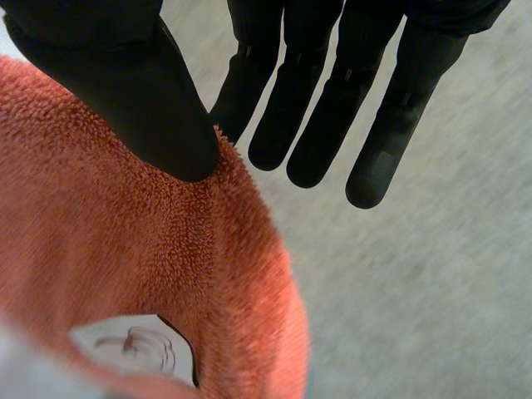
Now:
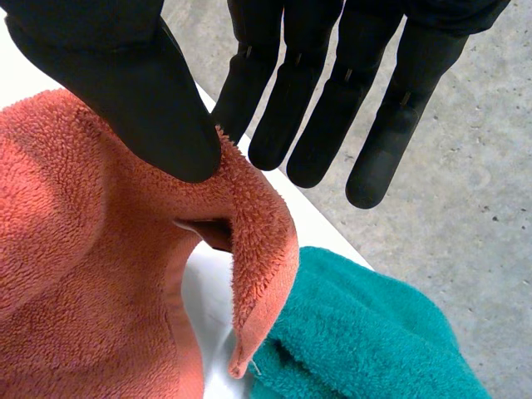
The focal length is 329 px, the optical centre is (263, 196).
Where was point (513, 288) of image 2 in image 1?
[386, 322]
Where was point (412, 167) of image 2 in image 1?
[306, 223]
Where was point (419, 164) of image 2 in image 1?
[312, 220]
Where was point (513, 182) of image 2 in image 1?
[381, 237]
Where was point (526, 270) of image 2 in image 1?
[395, 308]
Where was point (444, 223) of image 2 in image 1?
[333, 269]
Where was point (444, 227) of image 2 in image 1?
[333, 273]
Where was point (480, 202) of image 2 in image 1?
[359, 253]
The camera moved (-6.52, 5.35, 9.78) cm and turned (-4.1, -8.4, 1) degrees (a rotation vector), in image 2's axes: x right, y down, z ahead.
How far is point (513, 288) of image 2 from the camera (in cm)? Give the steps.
Same point in image 1: (386, 322)
Lens distortion: small
With the camera's turn undone = (386, 322) rotated by (4.1, 8.4, -1) degrees = (443, 301)
Parallax in x = 443 - 513 = -70 px
Pixels from centre = 443 - 263 = 180 px
Depth = (focal length · move right - pixels from centre · move ahead) / parallax = (329 · (-6.52) - 180 · 9.78) / (-70) = (-2145.08 - 1760.4) / (-70) = -3905.48 / (-70) = 55.8 cm
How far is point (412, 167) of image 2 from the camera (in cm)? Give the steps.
Same point in image 1: (306, 223)
Lens distortion: small
With the camera's turn undone = (306, 223) rotated by (4.1, 8.4, -1) degrees = (356, 199)
Parallax in x = 356 - 412 = -56 px
Pixels from centre = 356 - 263 = 93 px
Depth = (focal length · move right - pixels from centre · move ahead) / parallax = (329 · (-6.52) - 93 · 9.78) / (-56) = (-2145.08 - 909.54) / (-56) = -3054.62 / (-56) = 54.5 cm
